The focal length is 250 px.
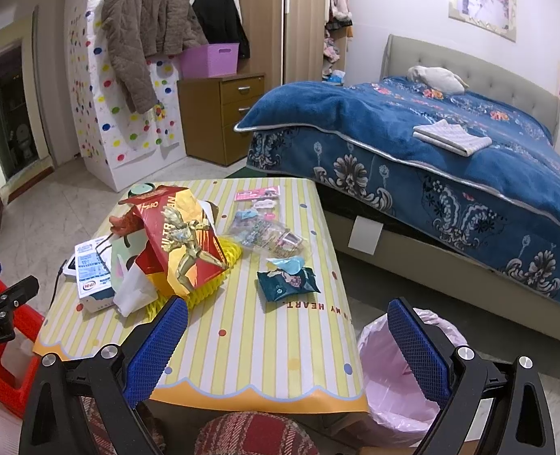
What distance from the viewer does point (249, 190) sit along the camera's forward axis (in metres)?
0.532

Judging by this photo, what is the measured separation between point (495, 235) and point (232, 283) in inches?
23.40

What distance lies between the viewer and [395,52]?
175.2 centimetres

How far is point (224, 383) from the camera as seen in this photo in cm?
22.6

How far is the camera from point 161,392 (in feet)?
0.682

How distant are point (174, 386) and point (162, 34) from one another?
1702 millimetres

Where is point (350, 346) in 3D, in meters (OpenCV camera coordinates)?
(0.090, 0.151, 0.285)

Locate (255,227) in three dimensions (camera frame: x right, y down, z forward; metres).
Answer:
(-0.040, 0.000, 0.402)

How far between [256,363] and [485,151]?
24.89 inches

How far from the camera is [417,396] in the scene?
1.472 feet

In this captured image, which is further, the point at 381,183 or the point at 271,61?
the point at 271,61

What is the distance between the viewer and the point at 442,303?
0.761m

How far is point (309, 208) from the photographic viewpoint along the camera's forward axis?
19.68 inches

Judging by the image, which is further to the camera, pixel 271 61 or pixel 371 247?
pixel 271 61

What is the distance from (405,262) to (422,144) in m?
0.357

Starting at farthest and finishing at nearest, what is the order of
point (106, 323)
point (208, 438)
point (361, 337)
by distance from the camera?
point (361, 337) > point (106, 323) > point (208, 438)

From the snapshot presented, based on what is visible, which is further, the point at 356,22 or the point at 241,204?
the point at 356,22

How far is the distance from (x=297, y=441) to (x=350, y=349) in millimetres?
137

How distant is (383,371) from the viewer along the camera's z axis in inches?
20.93

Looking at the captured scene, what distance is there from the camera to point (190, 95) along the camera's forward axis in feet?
4.686

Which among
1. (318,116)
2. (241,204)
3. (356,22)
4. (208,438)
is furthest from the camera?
(356,22)

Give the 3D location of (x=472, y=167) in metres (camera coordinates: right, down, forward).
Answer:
(0.418, -0.133, 0.416)

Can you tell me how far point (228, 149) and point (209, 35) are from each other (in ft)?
2.847
